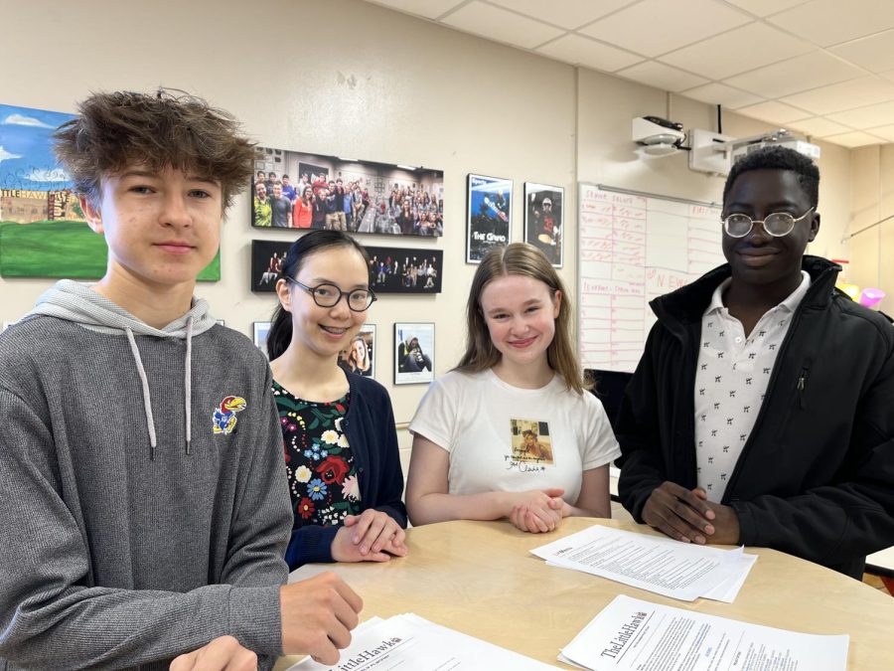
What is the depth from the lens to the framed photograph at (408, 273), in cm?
315.4
